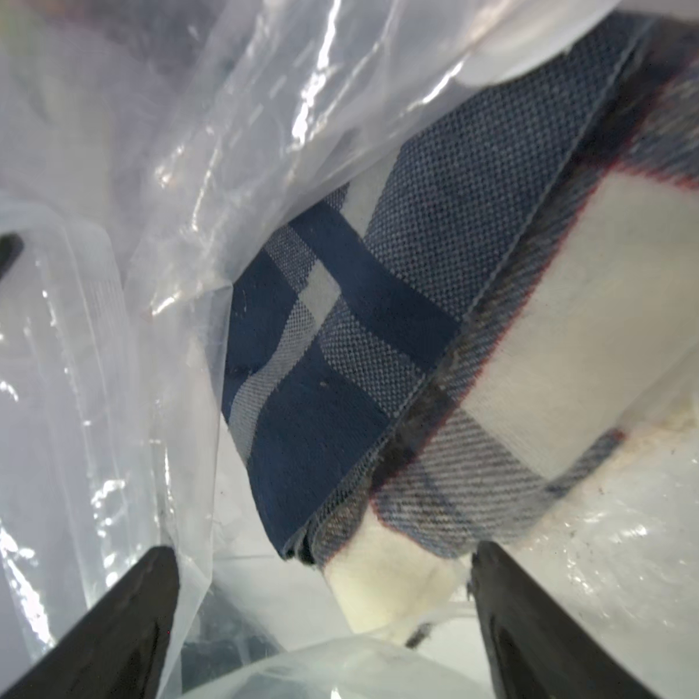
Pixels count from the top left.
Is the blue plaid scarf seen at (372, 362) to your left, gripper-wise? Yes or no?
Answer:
no
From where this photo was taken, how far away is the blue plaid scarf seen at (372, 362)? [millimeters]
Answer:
Roughly 158 mm from the viewpoint.
